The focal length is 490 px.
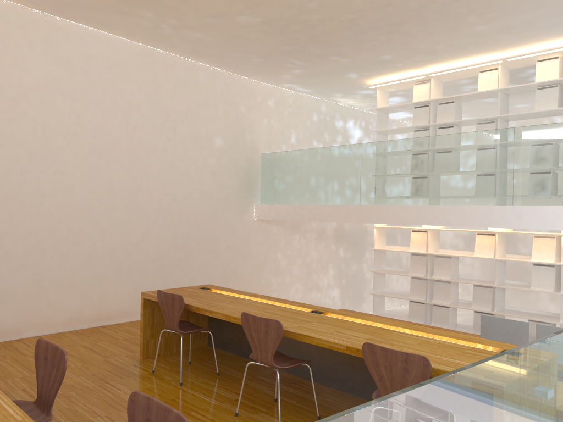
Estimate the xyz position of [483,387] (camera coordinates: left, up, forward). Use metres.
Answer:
(-0.81, -0.70, 1.94)

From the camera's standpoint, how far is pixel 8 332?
4.94 meters

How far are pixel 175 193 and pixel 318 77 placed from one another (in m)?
2.65

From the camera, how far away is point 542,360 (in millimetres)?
2315

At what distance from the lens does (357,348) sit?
107 inches

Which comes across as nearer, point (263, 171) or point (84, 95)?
point (84, 95)

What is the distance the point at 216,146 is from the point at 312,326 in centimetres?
406

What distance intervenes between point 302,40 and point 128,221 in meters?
2.96

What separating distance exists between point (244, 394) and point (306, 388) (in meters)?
0.48

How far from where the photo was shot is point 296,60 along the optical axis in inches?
248

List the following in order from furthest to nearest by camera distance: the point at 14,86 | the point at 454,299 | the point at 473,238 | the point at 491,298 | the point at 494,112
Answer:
the point at 473,238, the point at 494,112, the point at 454,299, the point at 491,298, the point at 14,86

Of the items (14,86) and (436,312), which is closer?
(14,86)

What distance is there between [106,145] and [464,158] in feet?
13.1

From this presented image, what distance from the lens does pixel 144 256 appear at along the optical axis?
600 centimetres

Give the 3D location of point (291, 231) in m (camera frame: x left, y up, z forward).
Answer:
(-0.16, -0.33, 7.85)

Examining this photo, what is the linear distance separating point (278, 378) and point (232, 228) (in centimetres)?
412

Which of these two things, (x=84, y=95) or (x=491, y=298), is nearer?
(x=84, y=95)

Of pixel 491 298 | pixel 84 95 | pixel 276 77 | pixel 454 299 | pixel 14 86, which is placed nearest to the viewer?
pixel 14 86

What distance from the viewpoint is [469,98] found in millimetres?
6358

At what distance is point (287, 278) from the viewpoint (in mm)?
7796

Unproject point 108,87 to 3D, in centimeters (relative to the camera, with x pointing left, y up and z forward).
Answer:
(200, 144, 565)

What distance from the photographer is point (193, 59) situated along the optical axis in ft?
21.1

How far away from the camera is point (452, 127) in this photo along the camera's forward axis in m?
6.45
